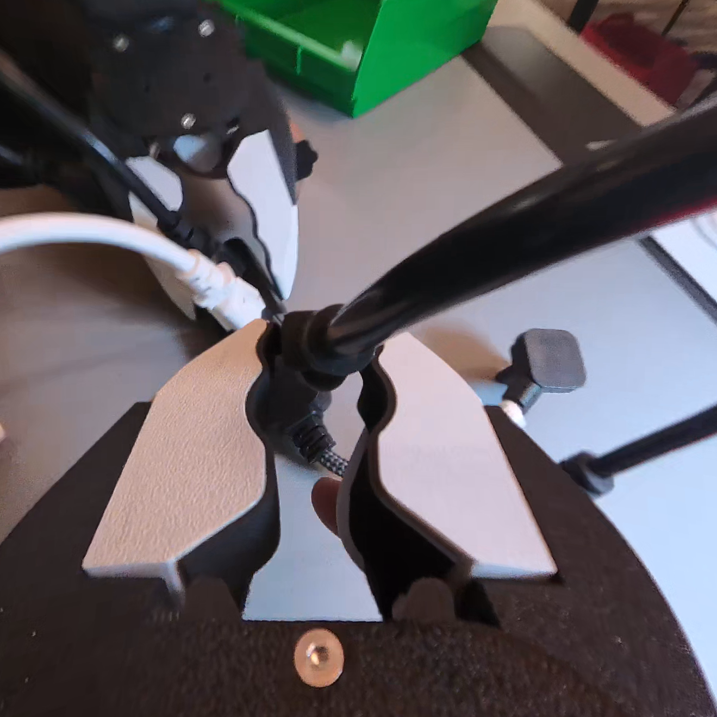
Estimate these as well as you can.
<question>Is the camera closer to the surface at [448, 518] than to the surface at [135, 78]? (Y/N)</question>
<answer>Y</answer>
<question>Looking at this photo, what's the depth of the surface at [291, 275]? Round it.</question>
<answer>Roughly 26 cm</answer>
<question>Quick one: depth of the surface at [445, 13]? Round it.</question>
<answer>Roughly 41 cm</answer>
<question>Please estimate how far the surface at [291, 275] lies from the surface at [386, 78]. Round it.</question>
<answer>Roughly 26 cm</answer>
